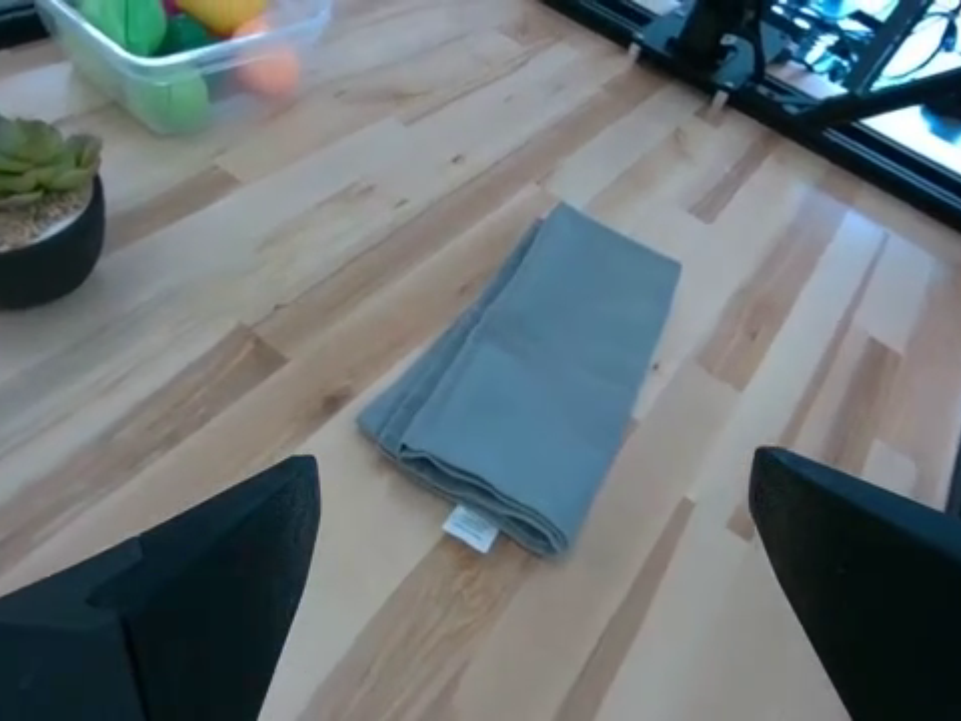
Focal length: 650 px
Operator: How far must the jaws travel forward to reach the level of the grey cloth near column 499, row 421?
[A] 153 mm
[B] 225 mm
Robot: [B]
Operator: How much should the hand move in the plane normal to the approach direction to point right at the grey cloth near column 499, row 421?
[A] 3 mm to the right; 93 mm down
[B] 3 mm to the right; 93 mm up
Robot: [A]
